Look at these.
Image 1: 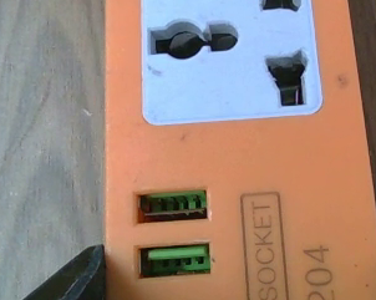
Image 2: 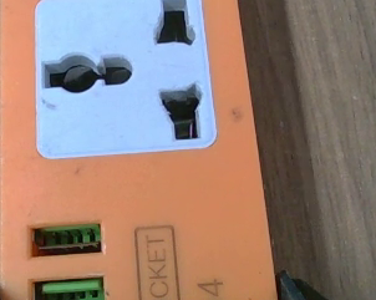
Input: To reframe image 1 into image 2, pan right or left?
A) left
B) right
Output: B)
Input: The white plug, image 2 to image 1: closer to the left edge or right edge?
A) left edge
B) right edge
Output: B)
